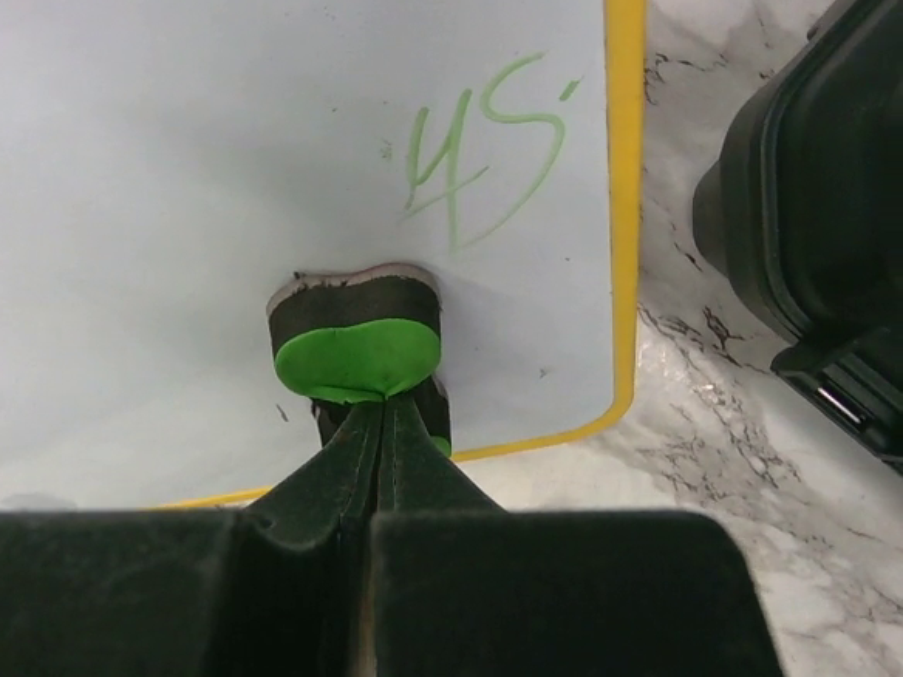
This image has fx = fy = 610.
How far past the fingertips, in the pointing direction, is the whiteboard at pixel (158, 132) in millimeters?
19 mm
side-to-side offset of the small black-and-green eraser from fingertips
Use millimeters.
left: 7 mm
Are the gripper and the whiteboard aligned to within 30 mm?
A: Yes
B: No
B
